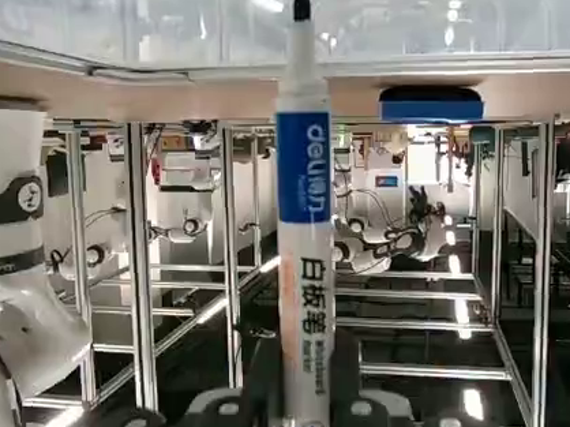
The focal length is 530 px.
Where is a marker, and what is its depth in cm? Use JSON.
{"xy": [302, 102], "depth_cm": 12.6}
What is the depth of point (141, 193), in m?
1.427
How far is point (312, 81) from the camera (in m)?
0.127
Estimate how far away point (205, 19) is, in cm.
17.6
